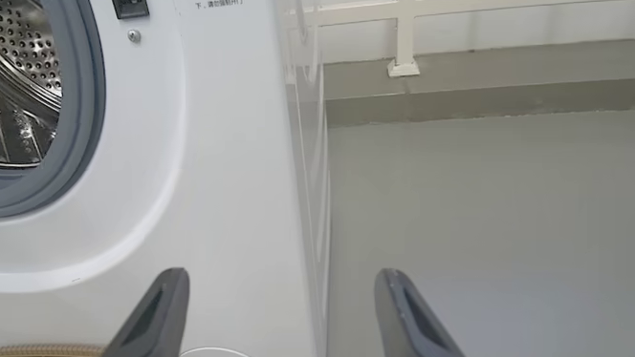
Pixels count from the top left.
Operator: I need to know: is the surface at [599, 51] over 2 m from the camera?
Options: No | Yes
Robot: No
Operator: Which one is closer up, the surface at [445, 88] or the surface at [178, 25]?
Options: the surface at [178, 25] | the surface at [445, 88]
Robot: the surface at [178, 25]
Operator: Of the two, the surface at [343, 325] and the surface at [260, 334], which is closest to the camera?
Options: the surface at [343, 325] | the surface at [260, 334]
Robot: the surface at [260, 334]
